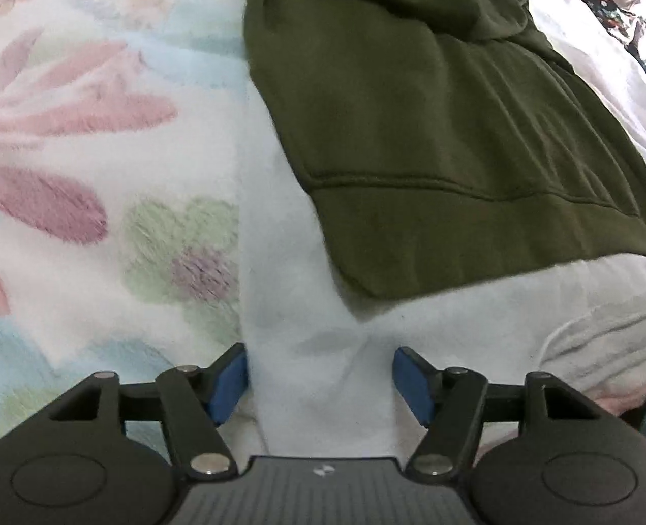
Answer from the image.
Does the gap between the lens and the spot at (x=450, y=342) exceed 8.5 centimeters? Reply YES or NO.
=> YES
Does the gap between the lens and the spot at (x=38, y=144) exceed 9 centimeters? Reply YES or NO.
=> YES
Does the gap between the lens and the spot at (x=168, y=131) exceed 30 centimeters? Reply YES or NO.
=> NO
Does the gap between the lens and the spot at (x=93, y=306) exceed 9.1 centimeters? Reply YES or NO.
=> YES
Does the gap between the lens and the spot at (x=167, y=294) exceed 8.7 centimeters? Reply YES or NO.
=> YES
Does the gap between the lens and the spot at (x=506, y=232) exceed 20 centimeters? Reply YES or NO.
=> YES
